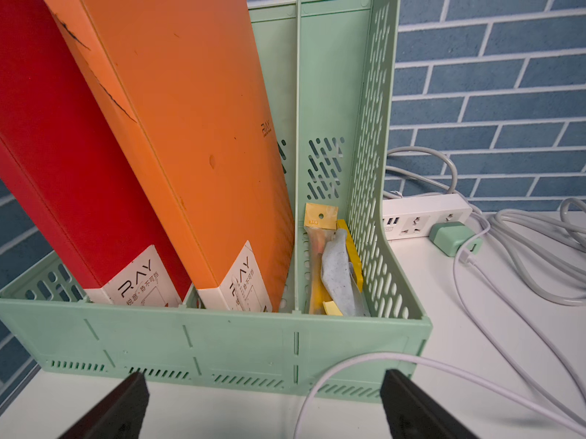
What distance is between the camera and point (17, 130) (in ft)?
0.408

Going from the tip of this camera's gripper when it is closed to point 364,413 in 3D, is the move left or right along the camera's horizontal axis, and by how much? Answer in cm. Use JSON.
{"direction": "right", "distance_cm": 6.6}

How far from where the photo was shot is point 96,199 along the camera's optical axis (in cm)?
16.3

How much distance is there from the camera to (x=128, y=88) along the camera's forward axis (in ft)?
0.382

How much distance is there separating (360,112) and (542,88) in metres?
0.298

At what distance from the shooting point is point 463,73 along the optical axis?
1.364ft

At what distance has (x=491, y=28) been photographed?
39.1cm

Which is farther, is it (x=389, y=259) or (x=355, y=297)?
(x=355, y=297)

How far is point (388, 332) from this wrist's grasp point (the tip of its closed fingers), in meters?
0.100

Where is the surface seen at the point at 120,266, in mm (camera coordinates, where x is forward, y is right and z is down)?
(175, -135, 35)

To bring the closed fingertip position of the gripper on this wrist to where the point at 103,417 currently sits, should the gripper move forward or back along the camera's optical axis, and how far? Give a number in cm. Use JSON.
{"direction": "back", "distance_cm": 3.2}

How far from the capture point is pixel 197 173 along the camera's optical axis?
0.516ft

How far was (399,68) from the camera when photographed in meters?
0.413

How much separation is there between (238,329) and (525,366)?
25.3cm

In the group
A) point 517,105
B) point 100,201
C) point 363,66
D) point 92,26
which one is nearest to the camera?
point 92,26

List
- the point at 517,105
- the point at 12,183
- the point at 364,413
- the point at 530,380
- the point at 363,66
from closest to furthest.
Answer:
the point at 12,183, the point at 364,413, the point at 530,380, the point at 363,66, the point at 517,105

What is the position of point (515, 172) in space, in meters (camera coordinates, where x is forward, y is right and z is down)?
(0.480, 0.379, -0.073)

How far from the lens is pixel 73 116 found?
15.4cm

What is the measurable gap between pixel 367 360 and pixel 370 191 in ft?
0.560

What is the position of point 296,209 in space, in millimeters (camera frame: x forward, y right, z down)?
(252, 2, -9)

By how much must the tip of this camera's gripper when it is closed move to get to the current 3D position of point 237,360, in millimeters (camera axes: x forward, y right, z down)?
(86, -31, 44)

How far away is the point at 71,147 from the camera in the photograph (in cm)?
15.1

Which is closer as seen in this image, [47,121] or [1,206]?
[47,121]

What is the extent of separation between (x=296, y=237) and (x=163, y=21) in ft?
0.739

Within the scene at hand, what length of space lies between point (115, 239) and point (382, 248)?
0.230 meters

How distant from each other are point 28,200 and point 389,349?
0.802 feet

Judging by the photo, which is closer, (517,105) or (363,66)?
(363,66)
